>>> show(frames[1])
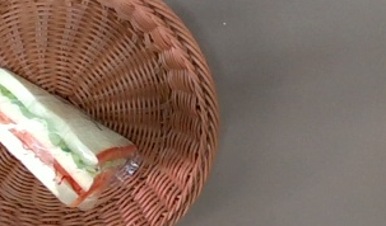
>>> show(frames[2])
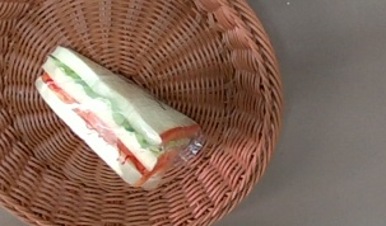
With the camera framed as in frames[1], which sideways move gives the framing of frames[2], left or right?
left

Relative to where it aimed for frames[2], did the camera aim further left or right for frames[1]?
right

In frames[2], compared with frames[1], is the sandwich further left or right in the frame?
right

